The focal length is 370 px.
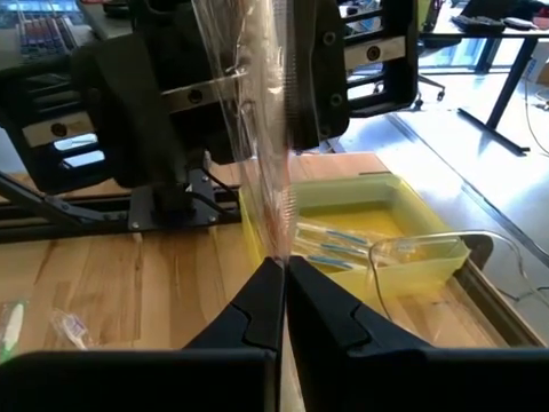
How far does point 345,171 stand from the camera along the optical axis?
0.683 meters

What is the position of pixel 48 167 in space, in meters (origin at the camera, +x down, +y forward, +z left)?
(-0.017, 0.159, 0.101)

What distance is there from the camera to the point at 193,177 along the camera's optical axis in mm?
578

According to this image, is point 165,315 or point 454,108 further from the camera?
point 454,108

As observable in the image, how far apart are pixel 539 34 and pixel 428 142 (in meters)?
0.880

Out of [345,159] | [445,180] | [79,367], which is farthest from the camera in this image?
[445,180]

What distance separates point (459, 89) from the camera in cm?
357.9

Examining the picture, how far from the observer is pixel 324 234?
53.4 centimetres

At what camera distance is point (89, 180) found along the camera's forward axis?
0.164 metres

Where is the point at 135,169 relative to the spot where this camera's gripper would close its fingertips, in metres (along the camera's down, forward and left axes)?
(-0.034, 0.049, 0.065)

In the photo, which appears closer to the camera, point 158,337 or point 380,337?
point 380,337

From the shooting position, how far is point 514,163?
260.7cm

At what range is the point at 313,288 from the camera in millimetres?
81

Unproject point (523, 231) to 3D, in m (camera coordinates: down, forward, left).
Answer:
(0.135, 1.997, -1.298)

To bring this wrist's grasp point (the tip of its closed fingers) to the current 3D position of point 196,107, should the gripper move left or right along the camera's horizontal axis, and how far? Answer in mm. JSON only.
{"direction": "left", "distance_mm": 39}

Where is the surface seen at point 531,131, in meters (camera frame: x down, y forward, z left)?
(-0.584, 2.976, -1.997)

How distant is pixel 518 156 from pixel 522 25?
87.9 cm

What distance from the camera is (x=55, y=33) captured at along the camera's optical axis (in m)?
0.962

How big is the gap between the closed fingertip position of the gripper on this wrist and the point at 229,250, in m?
0.406

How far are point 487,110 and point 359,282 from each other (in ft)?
11.074

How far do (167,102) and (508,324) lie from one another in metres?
0.455

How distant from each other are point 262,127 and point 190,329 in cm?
35.3

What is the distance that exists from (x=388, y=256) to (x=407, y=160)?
2294 mm

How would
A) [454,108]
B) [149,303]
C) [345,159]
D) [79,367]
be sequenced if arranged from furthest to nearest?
[454,108]
[345,159]
[149,303]
[79,367]

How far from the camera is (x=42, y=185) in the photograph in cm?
16.1

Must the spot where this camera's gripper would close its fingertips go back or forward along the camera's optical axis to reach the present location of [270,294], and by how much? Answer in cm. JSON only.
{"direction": "back", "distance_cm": 3.2}

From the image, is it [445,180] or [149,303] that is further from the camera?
[445,180]
